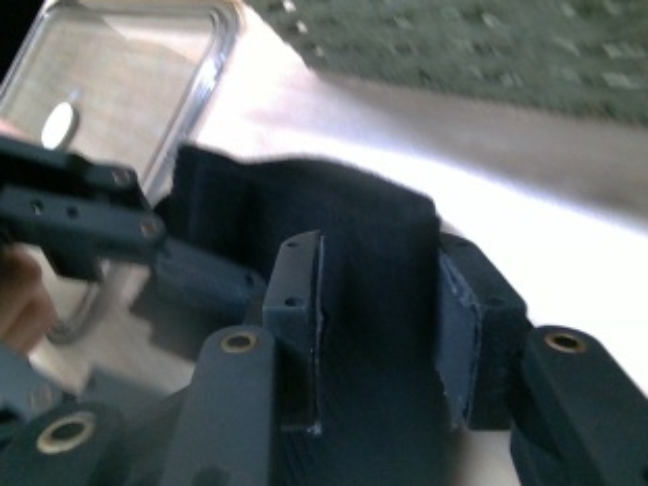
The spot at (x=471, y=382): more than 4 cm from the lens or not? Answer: Yes
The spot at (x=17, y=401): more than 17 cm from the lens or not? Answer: No
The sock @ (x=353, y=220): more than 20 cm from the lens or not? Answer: No
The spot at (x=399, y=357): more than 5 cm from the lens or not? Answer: Yes
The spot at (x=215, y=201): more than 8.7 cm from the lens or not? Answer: Yes
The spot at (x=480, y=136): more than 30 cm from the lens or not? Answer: No
